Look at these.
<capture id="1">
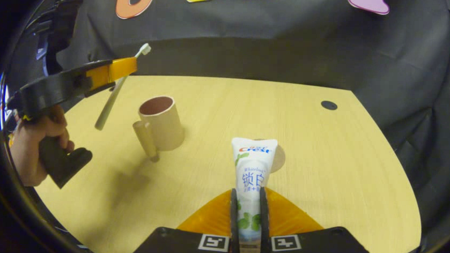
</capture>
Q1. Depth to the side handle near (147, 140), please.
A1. 285mm.

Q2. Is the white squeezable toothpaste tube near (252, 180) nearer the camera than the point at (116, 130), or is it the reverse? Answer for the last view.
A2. The white squeezable toothpaste tube near (252, 180).

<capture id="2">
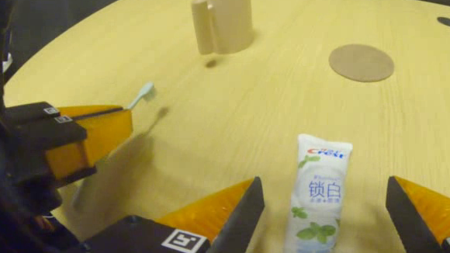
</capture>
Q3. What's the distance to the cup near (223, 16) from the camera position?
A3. 303mm.

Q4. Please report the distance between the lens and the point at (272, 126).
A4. 248mm.

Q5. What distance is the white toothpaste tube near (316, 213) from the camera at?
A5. 165mm.

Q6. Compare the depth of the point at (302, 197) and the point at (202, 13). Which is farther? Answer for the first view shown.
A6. The point at (202, 13).

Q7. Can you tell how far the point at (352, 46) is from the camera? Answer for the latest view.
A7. 305mm.

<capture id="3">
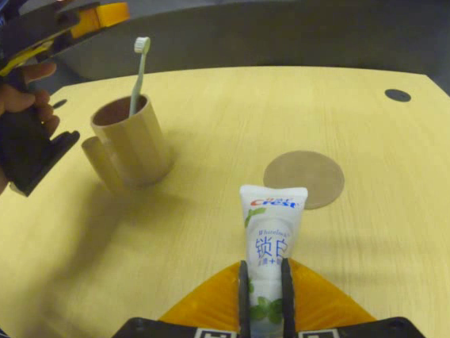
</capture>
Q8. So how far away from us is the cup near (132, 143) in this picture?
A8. 258mm.

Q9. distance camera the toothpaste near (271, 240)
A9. 147mm.

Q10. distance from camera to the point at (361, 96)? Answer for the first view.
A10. 492mm.

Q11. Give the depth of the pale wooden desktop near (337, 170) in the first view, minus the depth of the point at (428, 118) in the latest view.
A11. -46mm.

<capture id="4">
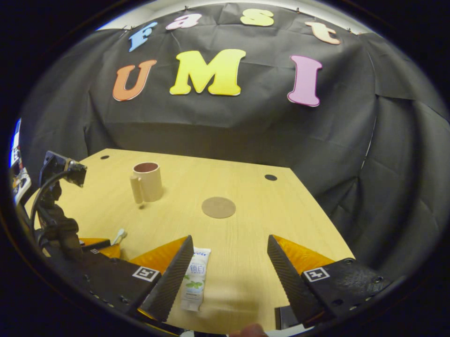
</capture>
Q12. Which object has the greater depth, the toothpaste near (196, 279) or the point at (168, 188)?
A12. The point at (168, 188).

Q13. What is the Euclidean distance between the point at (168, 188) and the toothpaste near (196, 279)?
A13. 325mm.

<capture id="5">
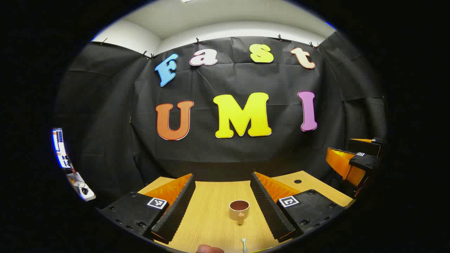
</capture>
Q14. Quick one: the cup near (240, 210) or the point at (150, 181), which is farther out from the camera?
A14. The point at (150, 181).

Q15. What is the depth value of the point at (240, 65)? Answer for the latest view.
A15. 658mm.

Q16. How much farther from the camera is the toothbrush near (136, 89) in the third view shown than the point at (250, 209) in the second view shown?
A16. 129mm.

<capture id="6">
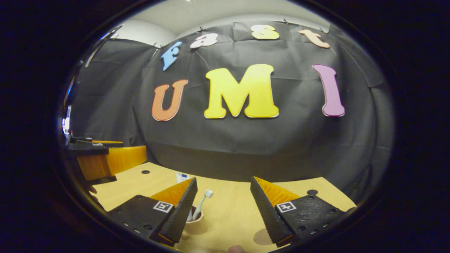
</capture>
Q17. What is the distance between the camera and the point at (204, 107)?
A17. 548mm.

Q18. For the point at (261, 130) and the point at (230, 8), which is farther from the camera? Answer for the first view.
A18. The point at (230, 8).

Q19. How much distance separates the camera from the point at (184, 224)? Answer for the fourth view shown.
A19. 319mm.

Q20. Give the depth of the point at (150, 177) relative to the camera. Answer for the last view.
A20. 415mm.

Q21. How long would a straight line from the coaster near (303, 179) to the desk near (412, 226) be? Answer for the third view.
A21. 135mm.

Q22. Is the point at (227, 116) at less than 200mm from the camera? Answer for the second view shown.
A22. No.

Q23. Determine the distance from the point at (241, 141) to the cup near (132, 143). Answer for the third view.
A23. 147mm.

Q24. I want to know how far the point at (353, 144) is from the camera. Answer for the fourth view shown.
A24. 555mm.

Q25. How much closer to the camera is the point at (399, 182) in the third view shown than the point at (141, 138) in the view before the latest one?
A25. 400mm.

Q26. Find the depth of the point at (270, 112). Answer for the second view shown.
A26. 260mm.

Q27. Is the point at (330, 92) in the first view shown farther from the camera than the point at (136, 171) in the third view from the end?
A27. Yes.

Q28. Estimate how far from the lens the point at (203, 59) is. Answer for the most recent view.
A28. 579mm.

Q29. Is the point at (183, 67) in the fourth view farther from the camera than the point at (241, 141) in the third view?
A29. Yes.

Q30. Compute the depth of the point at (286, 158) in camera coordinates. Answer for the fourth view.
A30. 690mm.

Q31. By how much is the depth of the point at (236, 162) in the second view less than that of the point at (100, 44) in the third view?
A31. 330mm.

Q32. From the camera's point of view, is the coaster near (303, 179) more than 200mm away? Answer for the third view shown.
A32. Yes.

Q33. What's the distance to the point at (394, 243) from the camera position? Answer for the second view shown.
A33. 141mm.

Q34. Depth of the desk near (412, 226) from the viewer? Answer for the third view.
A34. 199mm.

